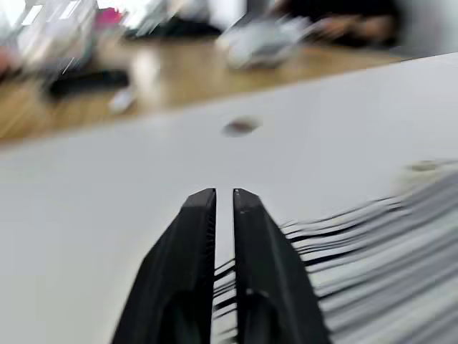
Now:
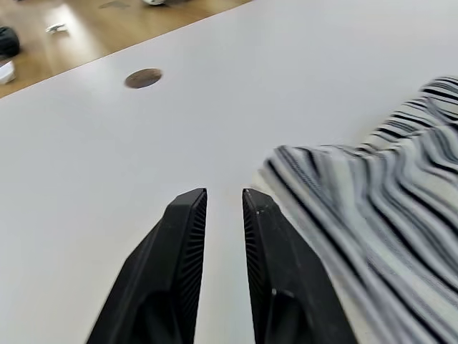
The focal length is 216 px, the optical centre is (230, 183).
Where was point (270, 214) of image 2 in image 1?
on the gripper
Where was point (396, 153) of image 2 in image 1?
out of view
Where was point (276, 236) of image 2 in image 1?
on the gripper
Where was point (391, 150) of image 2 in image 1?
out of view
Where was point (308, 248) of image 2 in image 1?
on the gripper
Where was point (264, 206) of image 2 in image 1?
on the gripper
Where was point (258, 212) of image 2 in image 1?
on the gripper
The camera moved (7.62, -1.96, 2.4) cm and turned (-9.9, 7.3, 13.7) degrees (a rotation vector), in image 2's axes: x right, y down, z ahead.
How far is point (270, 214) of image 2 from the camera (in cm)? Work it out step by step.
Match in image 1: it moves with the camera, so can't triangulate
Depth ~ 7.0 cm
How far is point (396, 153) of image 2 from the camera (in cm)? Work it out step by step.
Match in image 1: out of view, so can't triangulate
Depth ~ 15.0 cm
